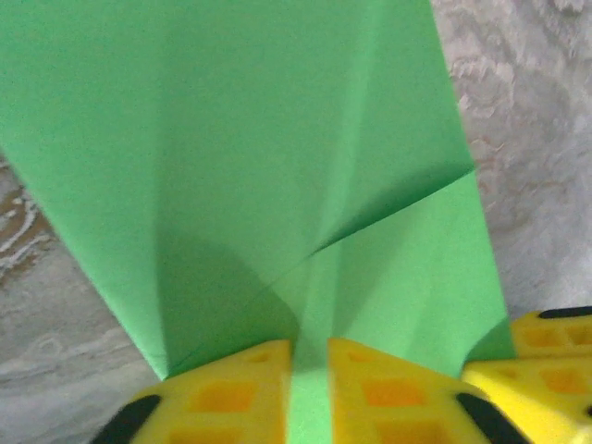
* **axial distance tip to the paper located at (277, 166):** 0.9 cm
